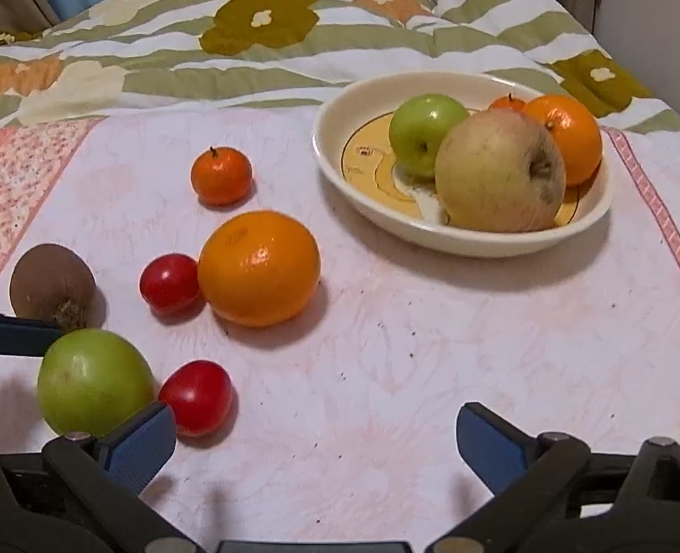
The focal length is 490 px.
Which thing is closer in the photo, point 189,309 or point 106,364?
point 106,364

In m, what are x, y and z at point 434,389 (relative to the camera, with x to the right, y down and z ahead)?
(0.043, 0.051, 0.215)

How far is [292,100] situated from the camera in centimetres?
71.6

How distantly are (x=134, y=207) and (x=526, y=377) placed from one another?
260mm

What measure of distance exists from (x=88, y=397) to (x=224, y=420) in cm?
5.9

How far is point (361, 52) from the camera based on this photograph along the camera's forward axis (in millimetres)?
798

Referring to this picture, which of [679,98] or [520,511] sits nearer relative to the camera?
[520,511]

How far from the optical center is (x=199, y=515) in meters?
0.176

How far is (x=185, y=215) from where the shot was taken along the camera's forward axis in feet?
0.978

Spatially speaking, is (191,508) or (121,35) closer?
(191,508)

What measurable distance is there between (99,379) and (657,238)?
1.091ft

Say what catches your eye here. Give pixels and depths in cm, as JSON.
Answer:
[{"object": "floral quilt", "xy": [240, 40], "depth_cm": 88.1}]

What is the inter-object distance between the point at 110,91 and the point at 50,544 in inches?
35.81

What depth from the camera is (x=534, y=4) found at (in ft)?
3.011

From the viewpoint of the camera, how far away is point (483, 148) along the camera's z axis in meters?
0.223

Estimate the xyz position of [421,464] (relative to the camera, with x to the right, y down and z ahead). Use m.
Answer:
(0.035, 0.077, 0.192)

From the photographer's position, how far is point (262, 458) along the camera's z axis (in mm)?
194

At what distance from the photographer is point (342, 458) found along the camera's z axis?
194mm
